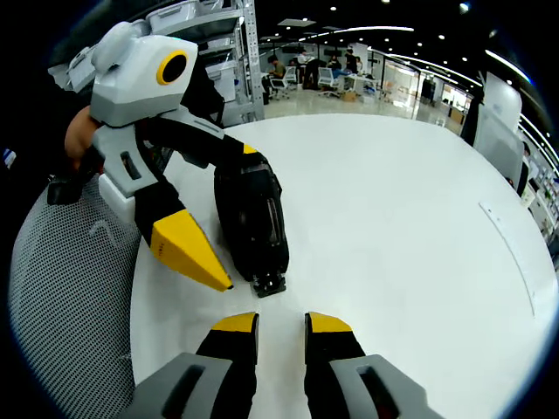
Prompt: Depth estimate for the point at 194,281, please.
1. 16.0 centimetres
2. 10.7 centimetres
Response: 1

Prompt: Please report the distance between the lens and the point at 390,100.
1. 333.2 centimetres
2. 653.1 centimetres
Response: 1

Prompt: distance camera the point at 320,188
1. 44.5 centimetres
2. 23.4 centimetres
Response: 2

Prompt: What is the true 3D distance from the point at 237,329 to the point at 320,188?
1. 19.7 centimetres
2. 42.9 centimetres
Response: 1

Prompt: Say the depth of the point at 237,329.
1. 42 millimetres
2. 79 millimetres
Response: 2

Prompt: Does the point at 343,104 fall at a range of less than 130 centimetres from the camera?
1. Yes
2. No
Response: 2

